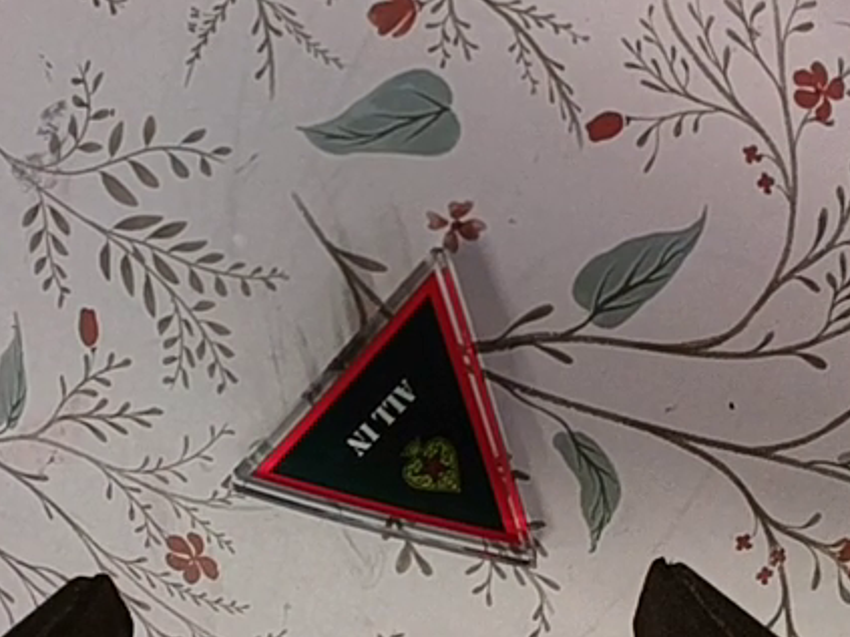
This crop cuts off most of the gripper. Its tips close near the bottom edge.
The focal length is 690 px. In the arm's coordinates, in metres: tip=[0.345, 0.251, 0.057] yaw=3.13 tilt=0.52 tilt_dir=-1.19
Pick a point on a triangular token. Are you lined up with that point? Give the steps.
Triangular token: at (390, 445)
Spot straight below the gripper: (423, 518)
Offset right in the picture ~ -0.006 m
Offset up in the picture ~ 0.017 m
Picture right, in the arm's axes = (cos(yaw), sin(yaw)) = (cos(3.13), sin(3.13)) = (-1.000, 0.012)
Picture up, in the arm's axes = (-sin(yaw), cos(yaw)) = (-0.012, -1.000)
Move = offset right * picture right + offset up * picture up = -0.006 * (-1.000, 0.012) + 0.017 * (-0.012, -1.000) = (0.006, -0.017) m
New position = tip + move = (0.345, 0.251) + (0.006, -0.017) = (0.351, 0.234) m
Length of the move = sqrt(0.006**2 + (-0.017)**2) = 0.018 m
Lined up (within 0.02 m)? 0.018 < 0.02, so yes
